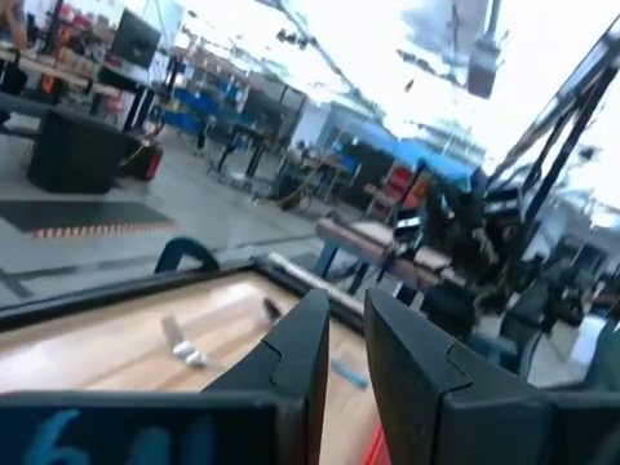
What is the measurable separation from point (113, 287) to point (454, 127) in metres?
4.681

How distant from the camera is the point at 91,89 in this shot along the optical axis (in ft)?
12.076

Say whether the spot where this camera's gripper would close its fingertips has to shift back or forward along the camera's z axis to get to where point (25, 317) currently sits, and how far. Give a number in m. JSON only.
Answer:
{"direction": "forward", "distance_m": 0.293}

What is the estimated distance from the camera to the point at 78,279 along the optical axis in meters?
2.218

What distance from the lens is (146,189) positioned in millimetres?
4441

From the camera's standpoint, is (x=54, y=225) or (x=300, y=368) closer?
(x=300, y=368)

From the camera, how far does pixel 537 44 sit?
397.5 cm

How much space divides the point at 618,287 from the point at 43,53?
5.509m

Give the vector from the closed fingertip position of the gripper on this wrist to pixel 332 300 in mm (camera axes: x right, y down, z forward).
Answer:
(35, 118, 743)

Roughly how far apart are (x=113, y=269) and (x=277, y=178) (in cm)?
311.5

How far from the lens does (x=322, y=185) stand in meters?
5.265

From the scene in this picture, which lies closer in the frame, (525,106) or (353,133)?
(525,106)

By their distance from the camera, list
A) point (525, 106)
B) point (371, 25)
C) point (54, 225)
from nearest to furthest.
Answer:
point (54, 225)
point (525, 106)
point (371, 25)

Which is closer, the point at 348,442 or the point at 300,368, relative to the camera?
the point at 300,368

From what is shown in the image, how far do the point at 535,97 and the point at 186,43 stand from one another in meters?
3.951

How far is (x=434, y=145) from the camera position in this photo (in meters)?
4.726

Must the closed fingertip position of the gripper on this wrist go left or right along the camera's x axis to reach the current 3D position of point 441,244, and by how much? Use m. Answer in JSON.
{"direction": "right", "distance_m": 0.190}

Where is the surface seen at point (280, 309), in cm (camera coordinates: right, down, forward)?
(-5.0, 13.3, 72.7)

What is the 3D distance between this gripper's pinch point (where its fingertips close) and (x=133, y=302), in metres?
0.492

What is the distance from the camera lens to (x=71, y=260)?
7.811 feet

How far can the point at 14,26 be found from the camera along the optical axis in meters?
3.058

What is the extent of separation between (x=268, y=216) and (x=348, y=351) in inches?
182.47

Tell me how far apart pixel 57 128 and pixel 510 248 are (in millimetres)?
3485

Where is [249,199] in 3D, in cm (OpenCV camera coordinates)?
(-78.1, -43.1, 547.4)

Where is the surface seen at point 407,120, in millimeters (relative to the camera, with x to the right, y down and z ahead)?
(1116, -1279, 4783)

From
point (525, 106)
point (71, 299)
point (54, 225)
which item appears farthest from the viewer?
point (525, 106)

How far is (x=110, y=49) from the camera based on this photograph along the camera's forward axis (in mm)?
3897
